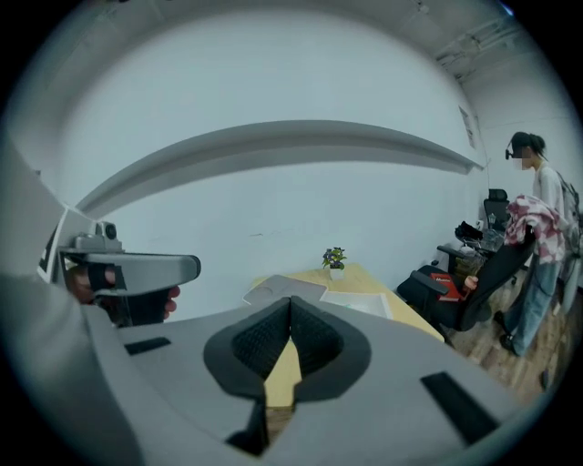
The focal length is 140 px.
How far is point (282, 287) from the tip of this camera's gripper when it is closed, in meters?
0.422

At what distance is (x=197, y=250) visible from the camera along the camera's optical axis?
0.679 meters

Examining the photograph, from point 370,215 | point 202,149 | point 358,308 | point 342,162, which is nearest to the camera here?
point 358,308

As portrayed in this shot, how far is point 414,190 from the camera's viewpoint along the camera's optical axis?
81.9 cm

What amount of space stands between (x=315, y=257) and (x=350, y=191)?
17.01 inches

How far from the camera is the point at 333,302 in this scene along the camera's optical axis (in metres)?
0.457

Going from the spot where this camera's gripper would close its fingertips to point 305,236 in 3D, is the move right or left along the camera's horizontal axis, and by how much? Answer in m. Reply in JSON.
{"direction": "right", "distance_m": 0.083}

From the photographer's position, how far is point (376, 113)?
532mm

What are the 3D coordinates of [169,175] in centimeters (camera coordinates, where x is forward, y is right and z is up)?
(58.7, -67.9, 31.1)

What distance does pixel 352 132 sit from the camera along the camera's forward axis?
631 mm

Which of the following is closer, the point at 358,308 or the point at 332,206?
the point at 358,308

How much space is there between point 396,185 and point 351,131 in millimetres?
489

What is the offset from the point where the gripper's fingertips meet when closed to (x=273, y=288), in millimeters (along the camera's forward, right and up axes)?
(387, -61, -163)

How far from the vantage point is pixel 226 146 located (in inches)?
24.03

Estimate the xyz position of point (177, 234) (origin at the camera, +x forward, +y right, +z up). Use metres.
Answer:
(0.648, -0.649, -0.020)

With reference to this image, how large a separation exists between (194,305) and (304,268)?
29.79 inches

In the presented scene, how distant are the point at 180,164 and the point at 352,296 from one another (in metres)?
1.025

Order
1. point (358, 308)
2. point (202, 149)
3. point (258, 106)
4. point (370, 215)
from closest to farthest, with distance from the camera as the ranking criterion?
point (358, 308) < point (258, 106) < point (202, 149) < point (370, 215)

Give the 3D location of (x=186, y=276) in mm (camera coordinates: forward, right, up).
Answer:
(105, -97, -42)

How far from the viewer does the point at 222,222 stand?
2.230ft

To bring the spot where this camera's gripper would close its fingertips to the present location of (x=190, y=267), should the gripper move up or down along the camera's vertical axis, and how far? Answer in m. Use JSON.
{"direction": "up", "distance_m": 0.019}

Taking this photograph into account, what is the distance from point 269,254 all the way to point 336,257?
355 mm

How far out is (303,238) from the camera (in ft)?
2.468

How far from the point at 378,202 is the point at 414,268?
72.2 centimetres

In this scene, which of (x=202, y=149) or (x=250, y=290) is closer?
(x=250, y=290)

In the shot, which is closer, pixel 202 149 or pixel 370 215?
pixel 202 149

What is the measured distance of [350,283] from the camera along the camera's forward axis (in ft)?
1.923
